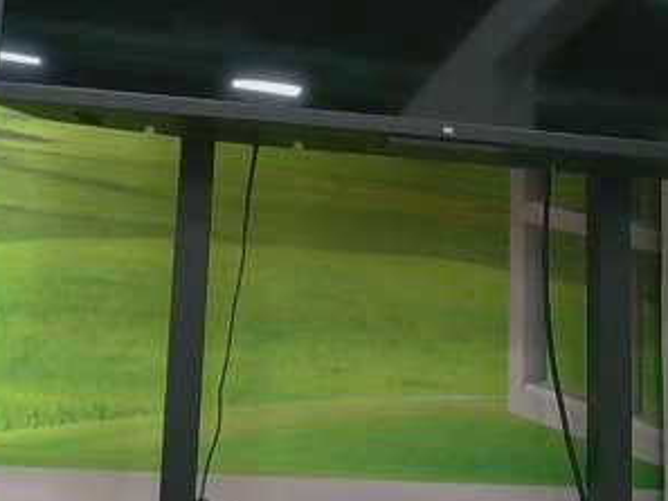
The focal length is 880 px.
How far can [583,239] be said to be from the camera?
1.238 m

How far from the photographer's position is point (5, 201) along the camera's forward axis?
1137 mm

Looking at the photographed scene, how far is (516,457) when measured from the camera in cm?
115.5

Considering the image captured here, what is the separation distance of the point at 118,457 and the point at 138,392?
8.7 centimetres

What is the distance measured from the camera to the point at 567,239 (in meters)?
1.234

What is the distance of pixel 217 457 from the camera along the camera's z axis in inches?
43.28

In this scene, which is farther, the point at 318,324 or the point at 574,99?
the point at 318,324

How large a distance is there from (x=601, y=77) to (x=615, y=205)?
177 millimetres

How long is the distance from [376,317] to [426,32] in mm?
371

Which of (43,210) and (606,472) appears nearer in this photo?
(606,472)

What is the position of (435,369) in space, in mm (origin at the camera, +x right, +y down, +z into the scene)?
(134, 160, 1166)

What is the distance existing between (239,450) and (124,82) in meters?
0.475

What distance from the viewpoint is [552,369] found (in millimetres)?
1189

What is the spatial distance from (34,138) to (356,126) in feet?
1.516

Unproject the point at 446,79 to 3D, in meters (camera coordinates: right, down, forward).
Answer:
(0.120, -0.181, 0.987)

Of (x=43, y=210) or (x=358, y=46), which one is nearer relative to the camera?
(x=358, y=46)

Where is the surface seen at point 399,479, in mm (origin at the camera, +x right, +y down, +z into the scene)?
(85, 299, 1125)

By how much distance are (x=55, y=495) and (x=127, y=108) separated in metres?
0.492

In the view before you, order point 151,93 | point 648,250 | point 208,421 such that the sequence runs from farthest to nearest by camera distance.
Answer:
point 648,250 > point 208,421 > point 151,93

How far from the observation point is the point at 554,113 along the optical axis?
100.2 cm

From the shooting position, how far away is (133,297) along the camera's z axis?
1.131 m

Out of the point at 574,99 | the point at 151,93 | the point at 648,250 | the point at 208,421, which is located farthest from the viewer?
the point at 648,250

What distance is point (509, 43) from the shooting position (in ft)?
3.307
